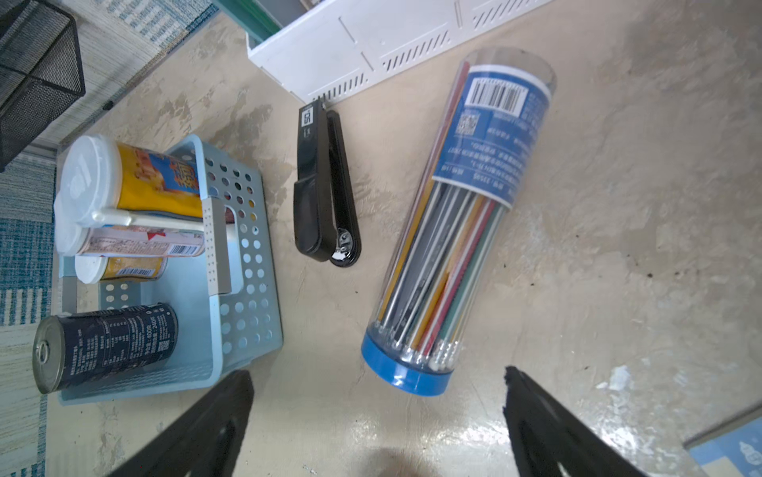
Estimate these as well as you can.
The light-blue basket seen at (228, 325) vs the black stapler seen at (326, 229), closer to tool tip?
black stapler
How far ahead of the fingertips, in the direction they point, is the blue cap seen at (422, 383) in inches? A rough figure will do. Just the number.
2
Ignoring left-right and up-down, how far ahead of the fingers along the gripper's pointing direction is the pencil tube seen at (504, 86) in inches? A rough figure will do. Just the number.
5
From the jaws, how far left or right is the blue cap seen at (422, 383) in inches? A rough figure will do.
right: 1
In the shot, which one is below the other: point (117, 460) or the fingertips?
point (117, 460)
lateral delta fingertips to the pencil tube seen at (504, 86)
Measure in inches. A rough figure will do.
right: 3
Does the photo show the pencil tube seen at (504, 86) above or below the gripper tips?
above
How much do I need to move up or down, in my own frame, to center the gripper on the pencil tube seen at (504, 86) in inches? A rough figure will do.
up: 4
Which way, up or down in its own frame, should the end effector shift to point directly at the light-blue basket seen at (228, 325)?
down
